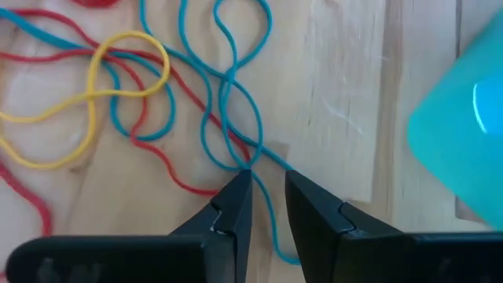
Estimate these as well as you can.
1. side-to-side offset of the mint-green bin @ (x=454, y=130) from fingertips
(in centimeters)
right 6.8
